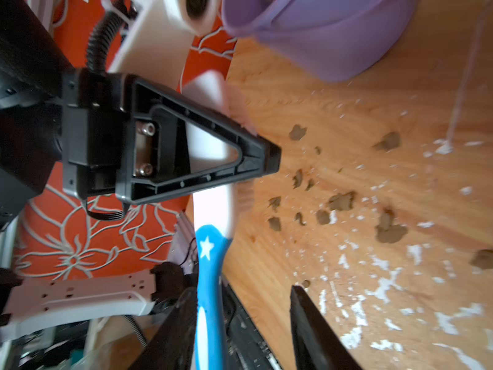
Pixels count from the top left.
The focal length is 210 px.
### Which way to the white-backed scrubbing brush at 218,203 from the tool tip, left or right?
The answer is left.

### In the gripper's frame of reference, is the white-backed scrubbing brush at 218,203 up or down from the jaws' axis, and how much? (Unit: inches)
Move the gripper 0.9 in up.

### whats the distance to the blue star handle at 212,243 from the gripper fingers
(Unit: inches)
About 1.4 in straight-line.

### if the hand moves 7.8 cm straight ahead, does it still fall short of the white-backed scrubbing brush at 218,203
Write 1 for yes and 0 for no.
0

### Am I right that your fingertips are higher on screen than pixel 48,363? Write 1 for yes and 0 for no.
1.

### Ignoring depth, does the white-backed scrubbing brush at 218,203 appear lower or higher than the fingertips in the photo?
The white-backed scrubbing brush at 218,203 is higher in the photo.

